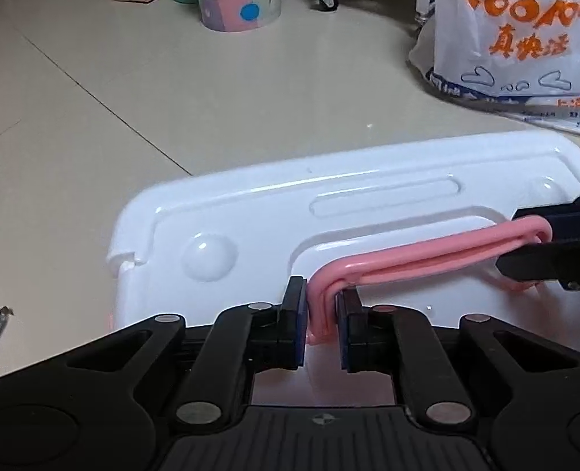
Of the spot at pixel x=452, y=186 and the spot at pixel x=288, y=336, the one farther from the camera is the spot at pixel x=452, y=186.
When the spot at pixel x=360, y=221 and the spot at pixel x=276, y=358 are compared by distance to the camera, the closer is the spot at pixel x=276, y=358.
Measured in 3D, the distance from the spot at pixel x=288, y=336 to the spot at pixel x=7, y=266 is 44.7 cm.
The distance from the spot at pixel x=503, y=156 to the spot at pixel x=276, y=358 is 16.7 cm.
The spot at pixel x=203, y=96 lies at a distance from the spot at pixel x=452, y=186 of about 47.6 cm.
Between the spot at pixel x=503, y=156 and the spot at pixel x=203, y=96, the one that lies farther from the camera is the spot at pixel x=203, y=96.
